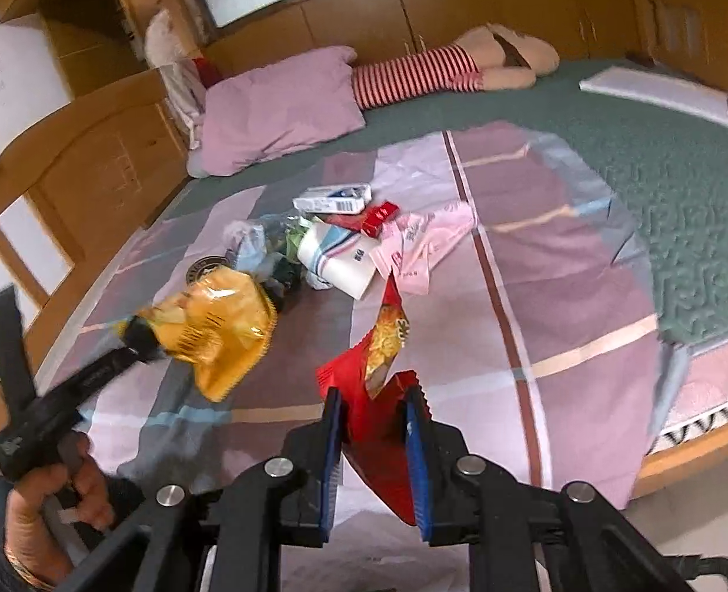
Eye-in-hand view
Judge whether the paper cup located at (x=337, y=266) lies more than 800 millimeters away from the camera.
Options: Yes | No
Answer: No
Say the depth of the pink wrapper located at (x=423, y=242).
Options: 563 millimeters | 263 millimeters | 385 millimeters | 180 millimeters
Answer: 385 millimeters
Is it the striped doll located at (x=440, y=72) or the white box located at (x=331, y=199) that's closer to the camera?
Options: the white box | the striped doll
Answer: the white box
